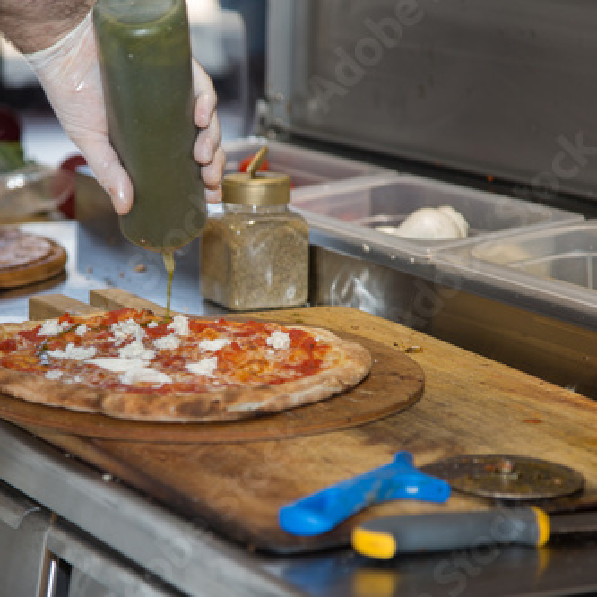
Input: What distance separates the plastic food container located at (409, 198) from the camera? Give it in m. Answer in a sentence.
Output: The plastic food container located at (409, 198) sits 1.77m from the camera.
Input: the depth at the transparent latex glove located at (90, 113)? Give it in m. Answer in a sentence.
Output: The distance between the camera and the transparent latex glove located at (90, 113) comes out to 1.41m.
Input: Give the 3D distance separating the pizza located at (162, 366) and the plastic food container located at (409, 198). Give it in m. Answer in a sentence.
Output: Measured point to point, the pizza located at (162, 366) and the plastic food container located at (409, 198) are 0.51m apart.
